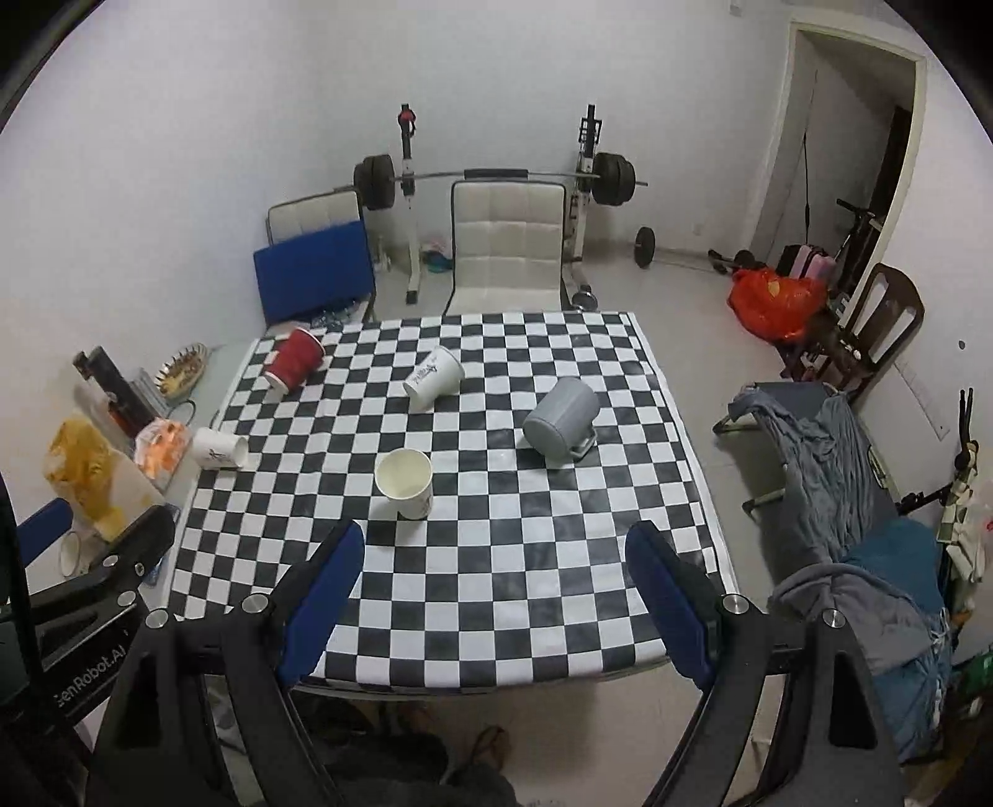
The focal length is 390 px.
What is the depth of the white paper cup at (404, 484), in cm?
49.4
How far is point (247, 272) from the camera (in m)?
1.102
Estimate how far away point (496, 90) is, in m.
1.553
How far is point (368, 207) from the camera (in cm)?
172.3
